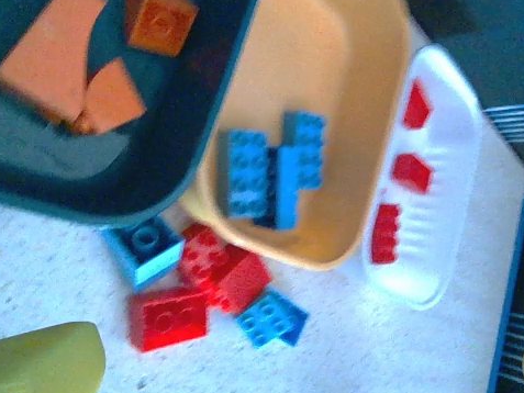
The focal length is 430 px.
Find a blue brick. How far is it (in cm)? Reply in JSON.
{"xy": [146, 249], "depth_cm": 25.4}
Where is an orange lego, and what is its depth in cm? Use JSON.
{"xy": [160, 13], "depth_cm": 25.3}
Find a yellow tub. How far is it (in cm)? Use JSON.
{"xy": [326, 44], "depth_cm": 39.2}
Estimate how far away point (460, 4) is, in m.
0.462
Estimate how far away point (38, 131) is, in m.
0.232
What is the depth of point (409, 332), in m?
0.532
